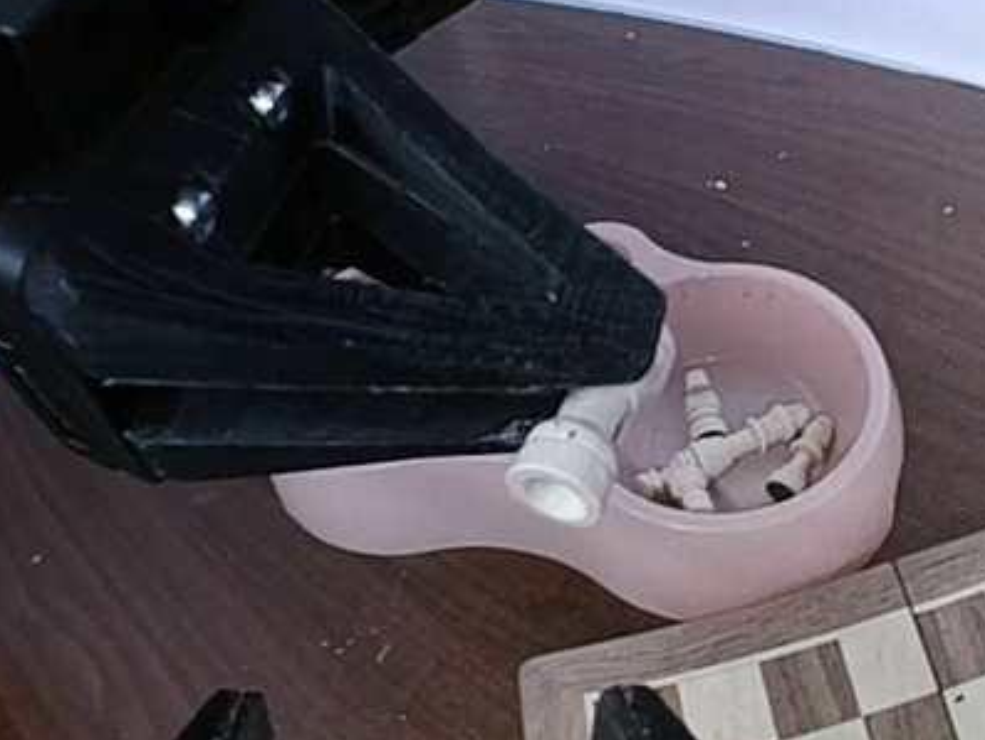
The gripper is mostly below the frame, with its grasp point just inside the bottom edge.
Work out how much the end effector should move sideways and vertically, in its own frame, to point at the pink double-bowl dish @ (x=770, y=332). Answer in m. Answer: 0.16 meters right; 0.08 meters down
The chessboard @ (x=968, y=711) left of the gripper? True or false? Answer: False
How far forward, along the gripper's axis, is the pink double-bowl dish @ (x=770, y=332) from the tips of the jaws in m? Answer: Around 0.25 meters
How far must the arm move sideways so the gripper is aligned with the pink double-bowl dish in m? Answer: 0.16 meters right
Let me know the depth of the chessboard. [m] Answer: Around 0.21 meters
